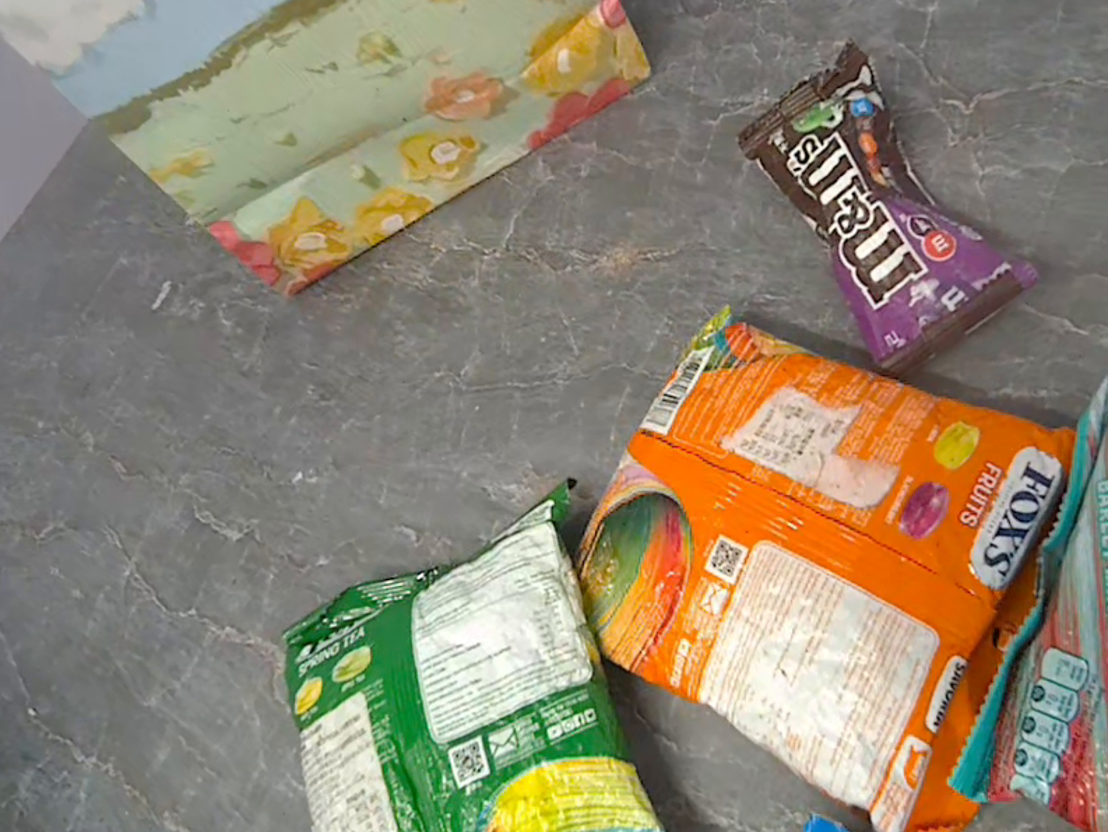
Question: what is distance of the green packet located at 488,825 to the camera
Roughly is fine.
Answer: 30 centimeters

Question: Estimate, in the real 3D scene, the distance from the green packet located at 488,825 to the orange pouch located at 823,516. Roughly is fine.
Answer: 14 centimeters

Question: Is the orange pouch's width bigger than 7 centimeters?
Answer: yes

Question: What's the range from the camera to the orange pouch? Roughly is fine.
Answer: 29 centimeters

